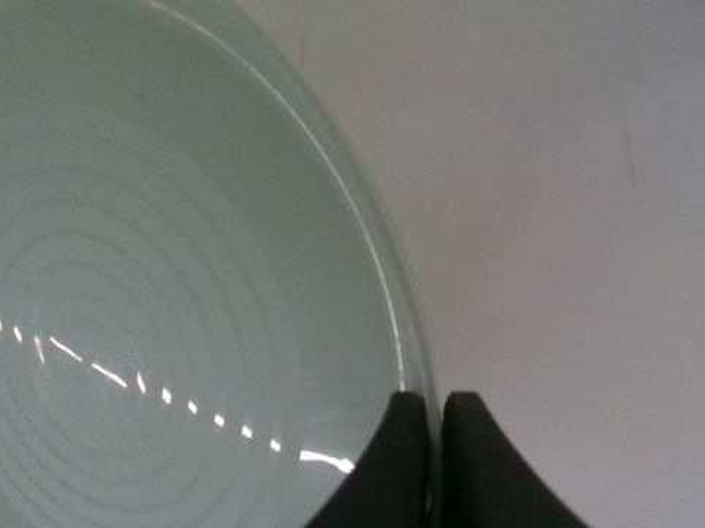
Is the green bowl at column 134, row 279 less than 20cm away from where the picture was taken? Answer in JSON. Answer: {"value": true}
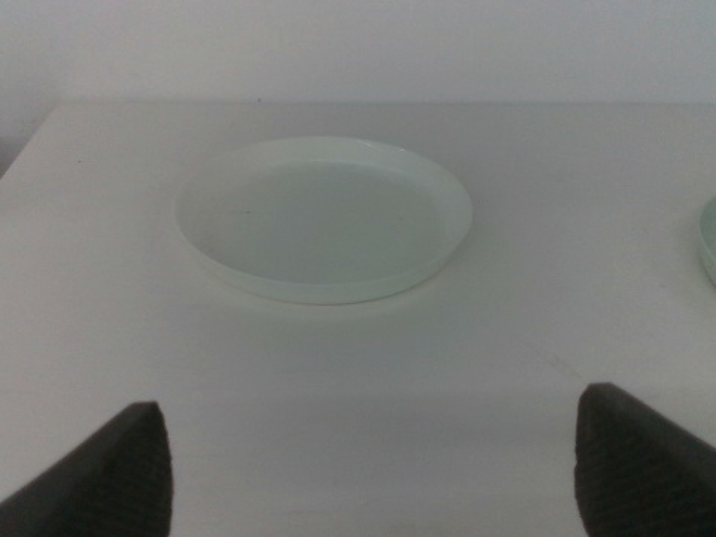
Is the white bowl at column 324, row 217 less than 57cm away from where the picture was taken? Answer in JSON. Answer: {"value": true}
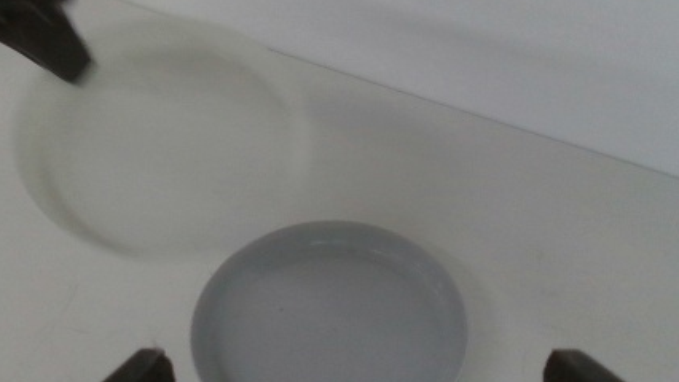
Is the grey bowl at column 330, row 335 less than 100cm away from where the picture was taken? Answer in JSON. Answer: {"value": true}
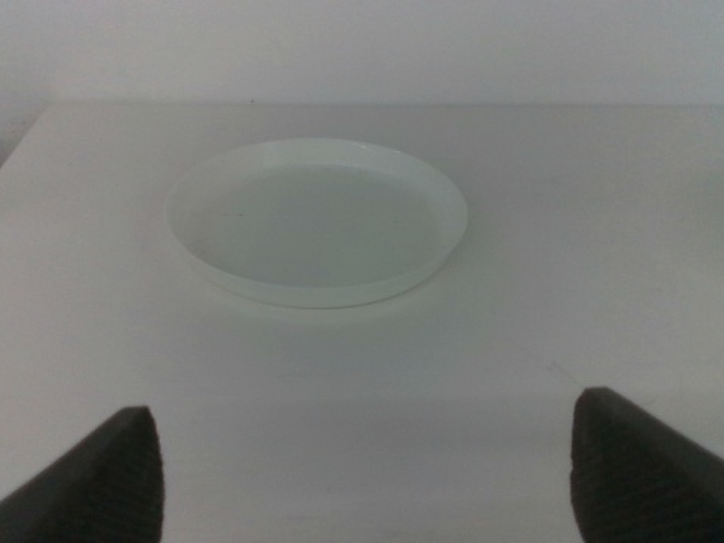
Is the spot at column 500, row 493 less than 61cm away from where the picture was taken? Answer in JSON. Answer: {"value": true}
